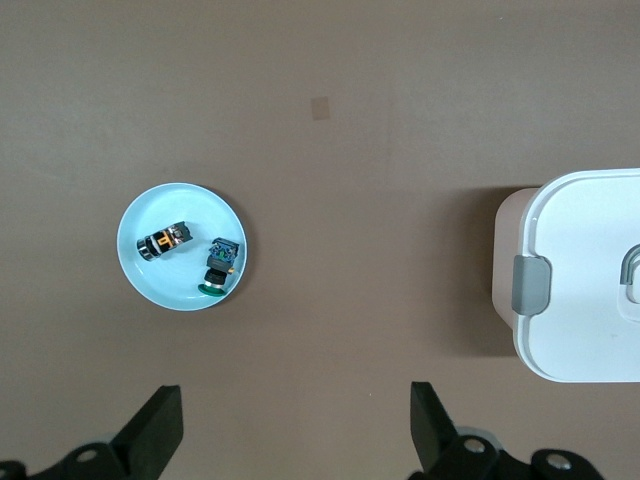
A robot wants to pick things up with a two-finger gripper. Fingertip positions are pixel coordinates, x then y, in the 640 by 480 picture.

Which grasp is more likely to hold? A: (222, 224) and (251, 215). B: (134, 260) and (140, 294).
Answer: A

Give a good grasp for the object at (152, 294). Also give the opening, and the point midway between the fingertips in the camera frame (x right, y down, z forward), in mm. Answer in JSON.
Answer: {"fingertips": [[198, 276], [216, 309]], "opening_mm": 54, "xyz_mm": [-169, 71, 567]}

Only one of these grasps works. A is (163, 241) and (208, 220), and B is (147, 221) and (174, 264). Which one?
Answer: B

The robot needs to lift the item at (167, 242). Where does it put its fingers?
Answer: [[158, 224], [176, 254]]

